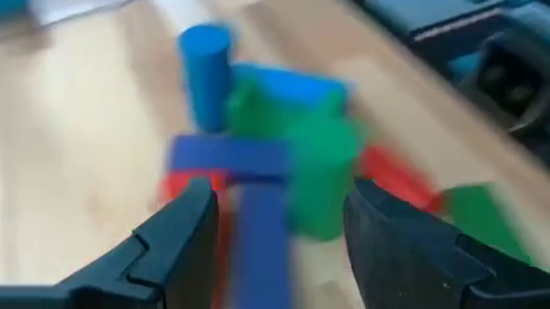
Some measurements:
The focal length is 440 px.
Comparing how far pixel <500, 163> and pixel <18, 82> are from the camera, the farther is pixel <18, 82>.
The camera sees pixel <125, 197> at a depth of 236 mm.
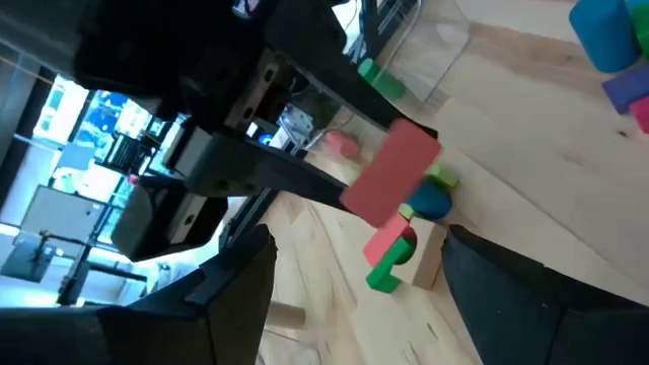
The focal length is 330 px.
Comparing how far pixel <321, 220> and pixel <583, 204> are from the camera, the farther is pixel <321, 220>.
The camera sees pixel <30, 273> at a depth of 3038 mm.
